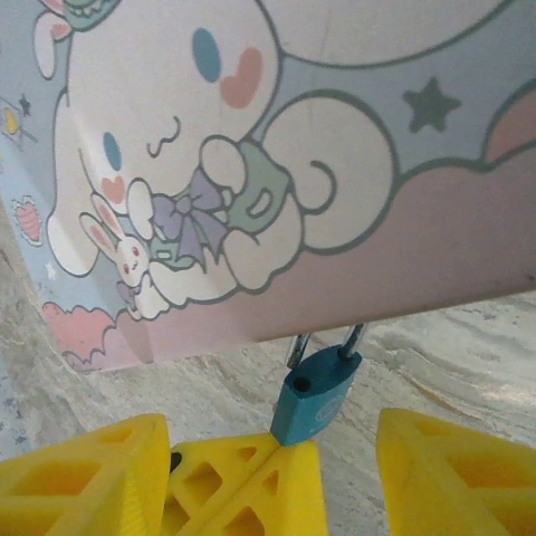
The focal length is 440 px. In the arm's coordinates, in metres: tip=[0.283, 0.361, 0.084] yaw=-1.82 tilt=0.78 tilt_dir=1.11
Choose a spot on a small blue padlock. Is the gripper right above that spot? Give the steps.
Small blue padlock: at (315, 388)
Spot straight below the gripper: (342, 385)
Gap right in the picture: about -0.005 m
Gap up in the picture: about 0.000 m
Picture right, in the arm's axes = (cos(yaw), sin(yaw)) = (cos(-1.82), sin(-1.82)) = (-0.247, -0.969)
Picture up, in the arm's axes = (-sin(yaw), cos(yaw)) = (0.969, -0.247)
Move = gap right * picture right + gap up * picture up = -0.005 * (-0.247, -0.969) + 0.000 * (0.969, -0.247) = (0.001, 0.005) m
Target = tip + move = (0.283, 0.361) + (0.001, 0.005) = (0.284, 0.366) m
Length of the move = sqrt(0.001^2 + 0.005^2) = 0.005 m
Lined up (within 0.02 m)? 0.005 < 0.02, so yes
